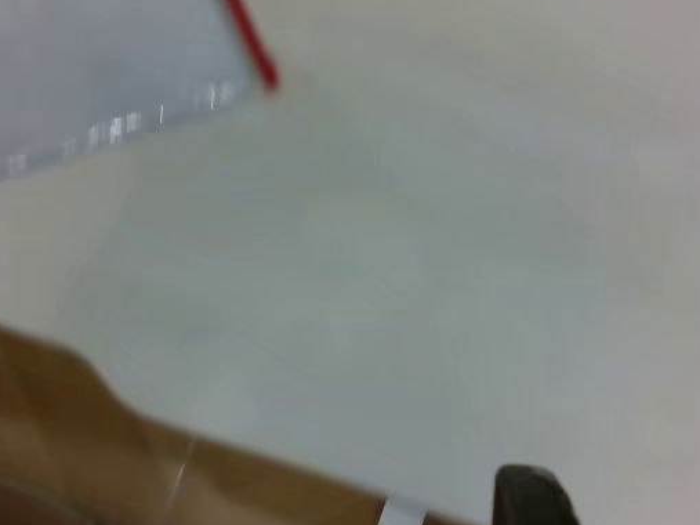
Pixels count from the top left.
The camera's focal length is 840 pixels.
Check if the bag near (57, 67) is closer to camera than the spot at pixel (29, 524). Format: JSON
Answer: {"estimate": true}
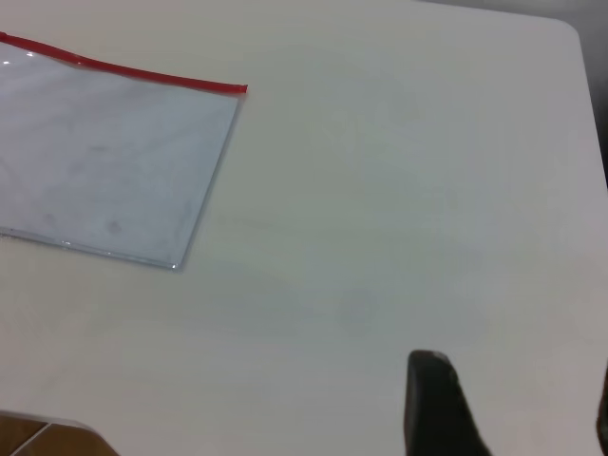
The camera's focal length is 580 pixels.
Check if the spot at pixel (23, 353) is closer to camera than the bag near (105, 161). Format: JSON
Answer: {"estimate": true}
